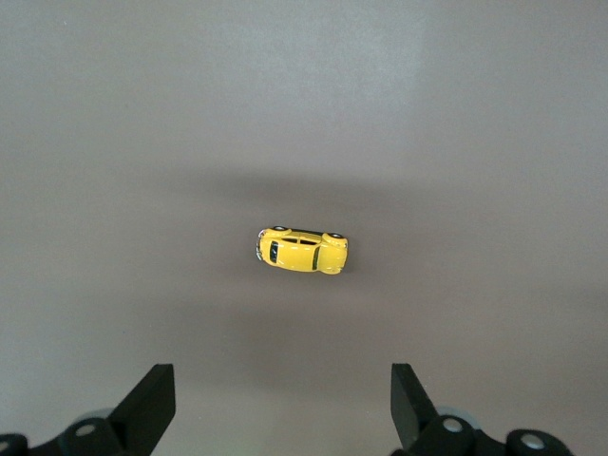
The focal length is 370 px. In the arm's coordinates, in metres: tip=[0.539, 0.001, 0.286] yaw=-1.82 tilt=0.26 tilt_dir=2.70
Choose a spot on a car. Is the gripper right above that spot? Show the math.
Car: pixel (301, 249)
Going straight down, the gripper lands at: (310, 202)
Offset right in the picture ≈ -0.009 m
Offset up in the picture ≈ -0.046 m
Picture right, in the arm's axes = (cos(yaw), sin(yaw)) = (cos(-1.82), sin(-1.82)) = (-0.247, -0.969)
Picture up, in the arm's axes = (-sin(yaw), cos(yaw)) = (0.969, -0.247)
Move = offset right × picture right + offset up × picture up = -0.009 × (-0.247, -0.969) + (-0.046) × (0.969, -0.247) = (-0.042, 0.020) m
Target = tip + move = (0.539, 0.001) + (-0.042, 0.020) = (0.497, 0.021) m
Length of the move = √((-0.042)² + 0.020²) = 0.047 m
Lined up (within 0.02 m)? 0.047 ≥ 0.02, so no
